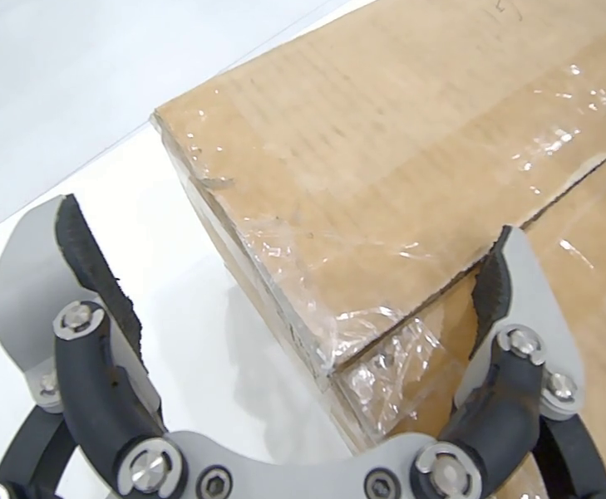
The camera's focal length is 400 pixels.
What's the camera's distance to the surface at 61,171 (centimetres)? 113 centimetres
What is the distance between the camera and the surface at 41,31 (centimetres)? 136 centimetres
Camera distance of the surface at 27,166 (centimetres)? 113 centimetres
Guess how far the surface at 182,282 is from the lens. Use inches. 12 inches
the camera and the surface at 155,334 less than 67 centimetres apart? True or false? true
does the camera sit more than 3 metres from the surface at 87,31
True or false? false
